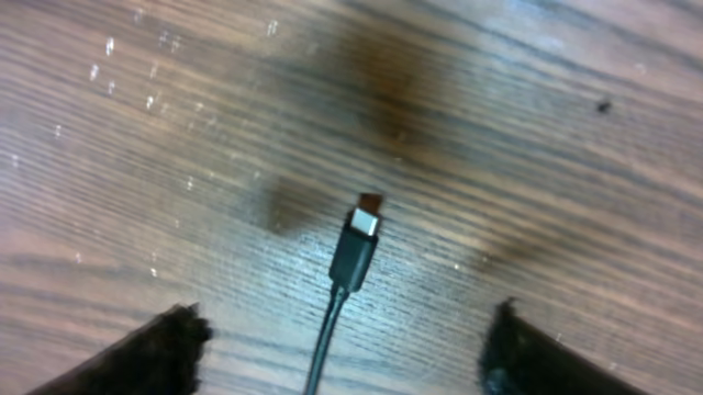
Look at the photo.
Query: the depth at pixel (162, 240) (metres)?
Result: 0.132m
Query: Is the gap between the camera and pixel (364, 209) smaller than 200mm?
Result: Yes
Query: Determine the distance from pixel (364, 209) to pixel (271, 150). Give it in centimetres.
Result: 3.5cm
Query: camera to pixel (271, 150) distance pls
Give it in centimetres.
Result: 11.4cm
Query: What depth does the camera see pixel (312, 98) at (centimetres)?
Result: 10.6cm
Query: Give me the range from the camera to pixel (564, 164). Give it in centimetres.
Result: 10.1cm
